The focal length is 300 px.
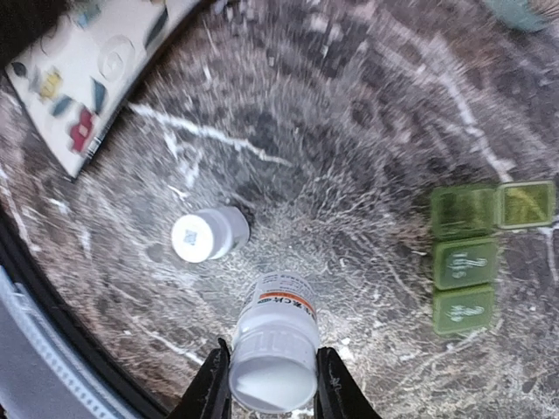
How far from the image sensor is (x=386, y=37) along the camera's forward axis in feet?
0.531

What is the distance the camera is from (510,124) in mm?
148

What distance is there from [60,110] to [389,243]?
0.287 meters

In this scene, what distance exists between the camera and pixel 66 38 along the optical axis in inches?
8.21

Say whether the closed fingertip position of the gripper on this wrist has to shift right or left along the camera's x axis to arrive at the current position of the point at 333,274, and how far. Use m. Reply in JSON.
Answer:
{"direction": "right", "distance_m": 0.039}

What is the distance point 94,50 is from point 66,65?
0.039m

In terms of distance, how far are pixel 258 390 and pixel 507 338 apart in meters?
0.200

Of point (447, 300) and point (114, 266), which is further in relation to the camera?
point (114, 266)

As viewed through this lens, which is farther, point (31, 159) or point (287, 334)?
point (31, 159)

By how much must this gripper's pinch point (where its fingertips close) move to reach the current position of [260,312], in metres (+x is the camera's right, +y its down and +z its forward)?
(-0.004, -0.015, 0.009)

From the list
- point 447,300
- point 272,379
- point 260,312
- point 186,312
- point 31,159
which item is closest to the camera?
point 272,379

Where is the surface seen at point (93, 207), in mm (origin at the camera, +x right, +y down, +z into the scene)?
(-152, -2, 225)

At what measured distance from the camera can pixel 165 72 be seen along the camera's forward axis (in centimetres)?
19.8

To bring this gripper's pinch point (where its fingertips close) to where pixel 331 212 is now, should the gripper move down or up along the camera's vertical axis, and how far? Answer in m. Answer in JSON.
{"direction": "up", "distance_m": 0.050}

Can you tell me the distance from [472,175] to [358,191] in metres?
0.077

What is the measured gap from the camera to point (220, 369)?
0.258ft

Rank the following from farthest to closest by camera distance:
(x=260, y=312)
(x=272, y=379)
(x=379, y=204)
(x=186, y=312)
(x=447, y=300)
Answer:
(x=186, y=312), (x=379, y=204), (x=447, y=300), (x=260, y=312), (x=272, y=379)

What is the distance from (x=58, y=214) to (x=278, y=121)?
22.2 centimetres

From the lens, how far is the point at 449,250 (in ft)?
0.473

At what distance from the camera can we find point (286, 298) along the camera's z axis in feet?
0.363

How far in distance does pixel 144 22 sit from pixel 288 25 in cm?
11.3

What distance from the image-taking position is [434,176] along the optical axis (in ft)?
0.542

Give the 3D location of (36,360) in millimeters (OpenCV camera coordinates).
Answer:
(-313, 201, 278)

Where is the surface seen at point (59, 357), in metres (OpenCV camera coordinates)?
(-0.247, 0.172, 0.260)

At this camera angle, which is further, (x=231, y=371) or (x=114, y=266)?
(x=114, y=266)

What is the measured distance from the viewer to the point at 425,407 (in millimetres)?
179

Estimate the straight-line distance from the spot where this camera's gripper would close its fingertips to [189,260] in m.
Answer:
0.076
